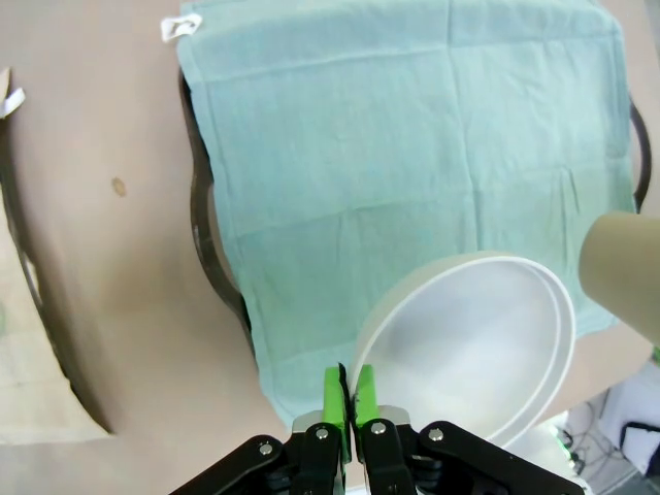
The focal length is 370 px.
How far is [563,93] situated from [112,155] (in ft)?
1.263

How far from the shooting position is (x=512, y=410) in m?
0.176

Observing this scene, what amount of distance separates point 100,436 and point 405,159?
1.244 feet

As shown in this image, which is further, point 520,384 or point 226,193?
point 226,193

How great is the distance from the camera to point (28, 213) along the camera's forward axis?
0.758 feet

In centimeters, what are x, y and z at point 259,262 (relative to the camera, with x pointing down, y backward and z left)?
(0.5, -27.4, 4.8)

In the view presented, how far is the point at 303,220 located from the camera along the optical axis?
270 mm

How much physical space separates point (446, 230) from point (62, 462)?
1.490 feet

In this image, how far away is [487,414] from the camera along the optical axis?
6.93 inches

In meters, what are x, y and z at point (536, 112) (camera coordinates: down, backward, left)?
(-0.126, -0.277, -0.188)

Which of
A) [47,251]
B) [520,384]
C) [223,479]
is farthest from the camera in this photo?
[47,251]

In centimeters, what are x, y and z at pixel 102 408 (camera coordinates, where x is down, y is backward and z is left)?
(14.3, -28.6, 20.6)

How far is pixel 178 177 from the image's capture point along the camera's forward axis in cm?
25.4

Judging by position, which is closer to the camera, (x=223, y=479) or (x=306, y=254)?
(x=223, y=479)

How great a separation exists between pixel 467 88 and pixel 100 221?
310mm

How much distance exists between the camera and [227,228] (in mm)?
268

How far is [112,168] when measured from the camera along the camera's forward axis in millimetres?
241

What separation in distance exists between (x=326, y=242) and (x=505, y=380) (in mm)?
157

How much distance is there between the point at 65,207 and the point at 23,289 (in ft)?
0.279

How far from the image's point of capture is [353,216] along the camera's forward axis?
0.897 feet

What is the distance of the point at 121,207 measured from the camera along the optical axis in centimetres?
25.0

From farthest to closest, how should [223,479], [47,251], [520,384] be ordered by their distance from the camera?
[47,251]
[520,384]
[223,479]

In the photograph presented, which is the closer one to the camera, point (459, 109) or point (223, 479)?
point (223, 479)
